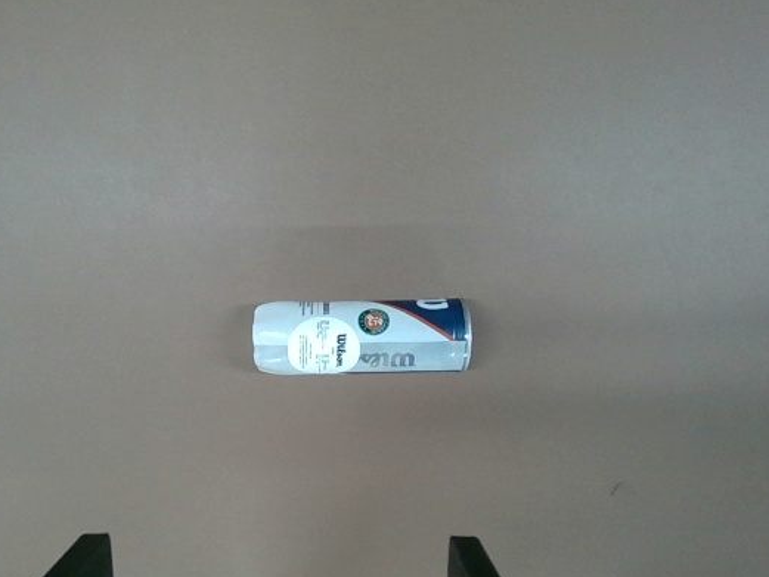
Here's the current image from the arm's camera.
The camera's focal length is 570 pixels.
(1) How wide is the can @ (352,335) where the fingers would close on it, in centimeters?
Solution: About 7.0 cm
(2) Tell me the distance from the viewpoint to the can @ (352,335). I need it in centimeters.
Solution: About 55.8 cm
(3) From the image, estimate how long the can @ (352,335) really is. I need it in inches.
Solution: About 8.5 in
